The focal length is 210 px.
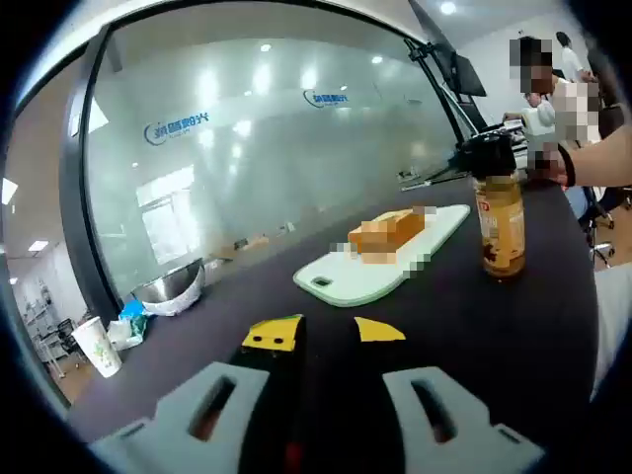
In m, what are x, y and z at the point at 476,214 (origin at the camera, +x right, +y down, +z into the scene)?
(0.241, -0.021, 0.259)

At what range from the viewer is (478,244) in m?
0.183

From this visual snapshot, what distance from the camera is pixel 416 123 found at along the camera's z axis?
132.5 cm

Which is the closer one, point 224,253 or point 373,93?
point 224,253

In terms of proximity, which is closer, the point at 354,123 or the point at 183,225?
the point at 183,225

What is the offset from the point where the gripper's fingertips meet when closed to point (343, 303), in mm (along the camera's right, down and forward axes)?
(23, 22, 68)

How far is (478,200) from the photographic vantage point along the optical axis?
0.420 feet

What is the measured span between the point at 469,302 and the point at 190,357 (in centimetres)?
28.1

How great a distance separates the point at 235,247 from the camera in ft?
2.038

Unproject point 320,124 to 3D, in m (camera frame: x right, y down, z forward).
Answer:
(-0.006, -0.452, 0.836)

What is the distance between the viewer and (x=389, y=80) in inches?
48.22

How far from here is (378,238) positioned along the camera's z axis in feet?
0.872

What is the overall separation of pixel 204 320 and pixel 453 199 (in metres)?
0.542

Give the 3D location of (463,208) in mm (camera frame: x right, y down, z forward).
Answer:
(241, -33, 295)

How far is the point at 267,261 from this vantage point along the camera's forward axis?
582mm

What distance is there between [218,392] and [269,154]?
29.34 inches

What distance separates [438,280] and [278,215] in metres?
0.609

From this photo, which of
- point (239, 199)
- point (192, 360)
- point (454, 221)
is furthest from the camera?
point (239, 199)

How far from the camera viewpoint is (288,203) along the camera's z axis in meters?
0.732

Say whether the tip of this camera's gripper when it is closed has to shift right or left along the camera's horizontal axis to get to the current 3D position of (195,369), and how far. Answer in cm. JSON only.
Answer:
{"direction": "left", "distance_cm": 12.6}

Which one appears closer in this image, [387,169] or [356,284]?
[356,284]

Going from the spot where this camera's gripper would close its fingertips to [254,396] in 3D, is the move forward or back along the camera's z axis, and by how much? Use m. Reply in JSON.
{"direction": "back", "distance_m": 0.077}

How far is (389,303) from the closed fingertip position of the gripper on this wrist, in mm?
77

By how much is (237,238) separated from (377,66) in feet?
4.985

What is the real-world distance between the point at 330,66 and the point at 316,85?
0.234m

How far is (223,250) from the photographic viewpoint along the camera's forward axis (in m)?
0.600

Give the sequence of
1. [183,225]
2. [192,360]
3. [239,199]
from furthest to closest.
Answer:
[239,199] → [183,225] → [192,360]
